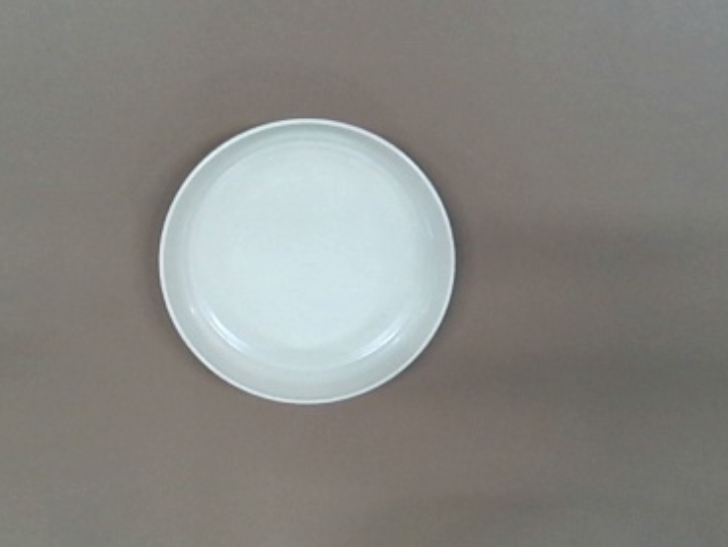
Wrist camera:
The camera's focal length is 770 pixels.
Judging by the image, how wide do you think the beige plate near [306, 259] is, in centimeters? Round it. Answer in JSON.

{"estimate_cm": 20}

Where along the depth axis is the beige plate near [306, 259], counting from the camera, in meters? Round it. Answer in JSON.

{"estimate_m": 0.53}

